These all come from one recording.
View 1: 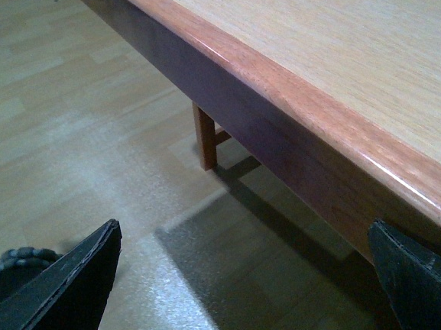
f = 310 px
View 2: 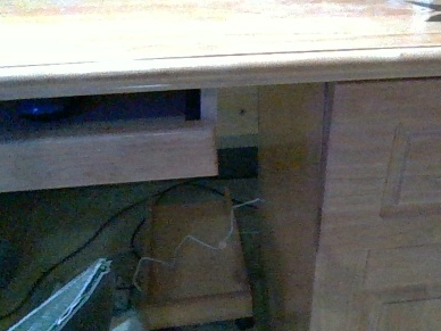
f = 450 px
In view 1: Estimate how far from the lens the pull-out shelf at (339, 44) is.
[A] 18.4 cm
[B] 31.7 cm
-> A
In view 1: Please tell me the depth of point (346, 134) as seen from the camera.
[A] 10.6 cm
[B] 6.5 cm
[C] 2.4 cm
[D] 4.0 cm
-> A
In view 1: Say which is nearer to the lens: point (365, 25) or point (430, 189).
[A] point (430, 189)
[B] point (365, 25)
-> A
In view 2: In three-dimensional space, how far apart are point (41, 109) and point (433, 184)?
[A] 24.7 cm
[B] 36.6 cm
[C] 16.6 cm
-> B
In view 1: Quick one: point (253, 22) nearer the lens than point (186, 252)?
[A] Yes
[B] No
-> A
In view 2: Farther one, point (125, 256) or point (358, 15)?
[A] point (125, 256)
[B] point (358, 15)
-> A
